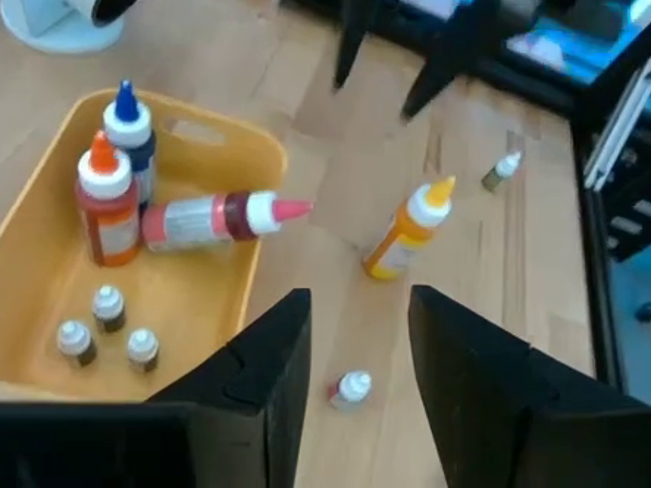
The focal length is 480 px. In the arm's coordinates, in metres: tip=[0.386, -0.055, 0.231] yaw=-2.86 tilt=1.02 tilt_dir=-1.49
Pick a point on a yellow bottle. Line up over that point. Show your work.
Yellow bottle: at (409, 231)
Where the gripper would land: (216, 475)
Gap right in the image ≈ 0.109 m
Gap up in the image ≈ 0.153 m
Image right, in the arm's axes = (cos(yaw), sin(yaw)) = (cos(-2.86), sin(-2.86)) = (-0.961, -0.278)
Image up, in the arm's axes = (-sin(yaw), cos(yaw)) = (0.278, -0.961)
Move = gap right × image right + gap up × image up = 0.109 × (-0.961, -0.278) + 0.153 × (0.278, -0.961) = (-0.062, -0.177) m
Target = tip + move = (0.386, -0.055) + (-0.062, -0.177) = (0.324, -0.232) m
Distance to move = √((-0.062)² + (-0.177)²) = 0.188 m
Lined up before moving (within 0.02 m)? 0.188 ≥ 0.02, so no
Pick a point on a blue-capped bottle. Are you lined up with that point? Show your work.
Blue-capped bottle: at (127, 130)
Where the gripper would land: (216, 475)
Gap right in the image ≈ -0.090 m
Gap up in the image ≈ 0.169 m
Image right, in the arm's axes = (cos(yaw), sin(yaw)) = (cos(-2.86), sin(-2.86)) = (-0.961, -0.278)
Image up, in the arm's axes = (-sin(yaw), cos(yaw)) = (0.278, -0.961)
Move = gap right × image right + gap up × image up = -0.090 × (-0.961, -0.278) + 0.169 × (0.278, -0.961) = (0.133, -0.137) m
Target = tip + move = (0.386, -0.055) + (0.133, -0.137) = (0.519, -0.192) m
Distance to move = √(0.133² + (-0.137)²) = 0.191 m
Lined up (within 0.02 m)? 0.191 ≥ 0.02, so no
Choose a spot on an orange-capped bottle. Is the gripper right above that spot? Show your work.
Orange-capped bottle: at (106, 205)
Where the gripper would land: (216, 475)
Gap right in the image ≈ -0.091 m
Gap up in the image ≈ 0.124 m
Image right, in the arm's axes = (cos(yaw), sin(yaw)) = (cos(-2.86), sin(-2.86)) = (-0.961, -0.278)
Image up, in the arm's axes = (-sin(yaw), cos(yaw)) = (0.278, -0.961)
Move = gap right × image right + gap up × image up = -0.091 × (-0.961, -0.278) + 0.124 × (0.278, -0.961) = (0.122, -0.094) m
Target = tip + move = (0.386, -0.055) + (0.122, -0.094) = (0.508, -0.149) m
Distance to move = √(0.122² + (-0.094)²) = 0.154 m
Lined up (within 0.02 m)? 0.154 ≥ 0.02, so no
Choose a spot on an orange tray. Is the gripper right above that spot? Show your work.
Orange tray: at (5, 277)
Where the gripper would land: (216, 475)
Gap right in the image ≈ -0.134 m
Gap up in the image ≈ 0.080 m
Image right, in the arm's axes = (cos(yaw), sin(yaw)) = (cos(-2.86), sin(-2.86)) = (-0.961, -0.278)
Image up, in the arm's axes = (-sin(yaw), cos(yaw)) = (0.278, -0.961)
Move = gap right × image right + gap up × image up = -0.134 × (-0.961, -0.278) + 0.080 × (0.278, -0.961) = (0.151, -0.040) m
Target = tip + move = (0.386, -0.055) + (0.151, -0.040) = (0.537, -0.095) m
Distance to move = √(0.151² + (-0.040)²) = 0.156 m
Lined up (within 0.02 m)? 0.156 ≥ 0.02, so no
